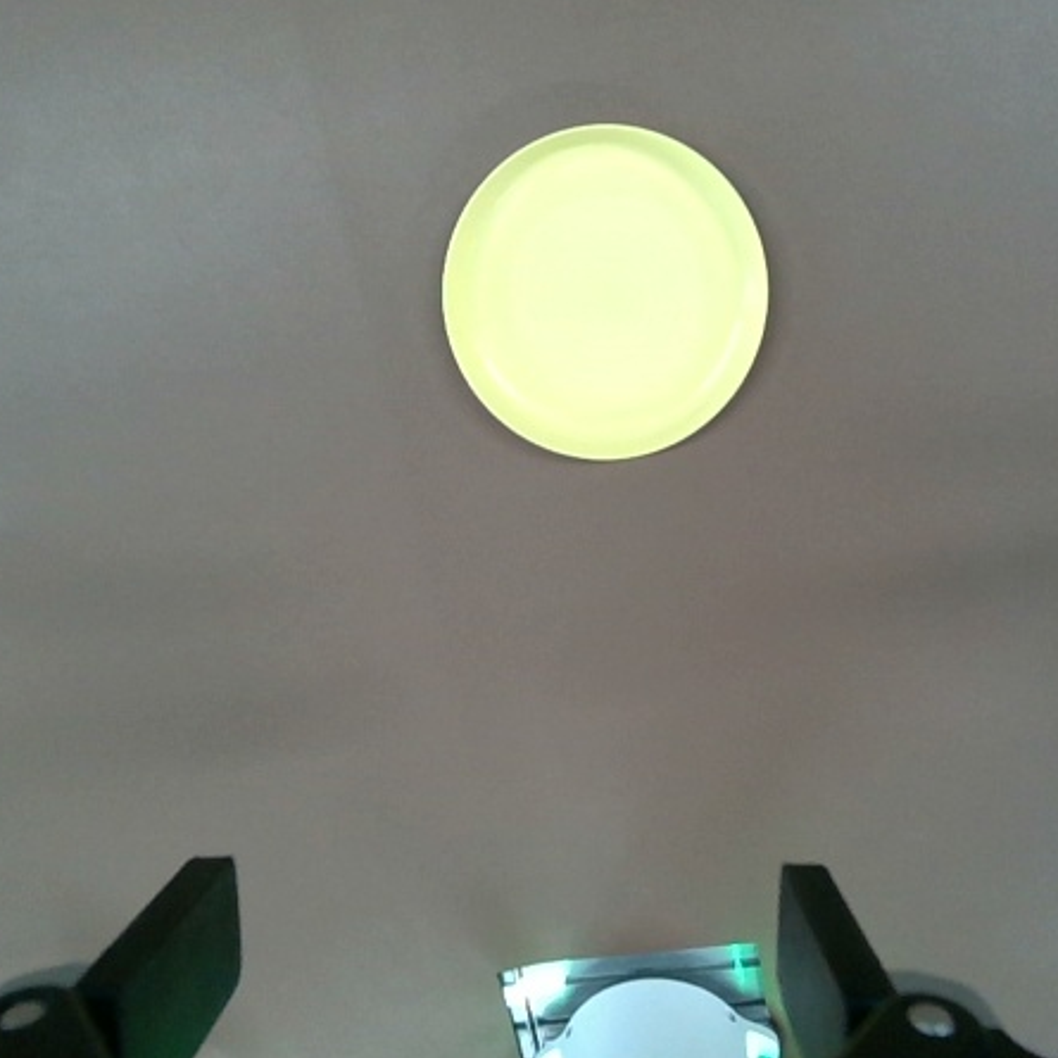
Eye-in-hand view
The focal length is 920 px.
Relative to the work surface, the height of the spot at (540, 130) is 0 inches.
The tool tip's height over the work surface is 17 inches.
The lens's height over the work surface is 22 inches.
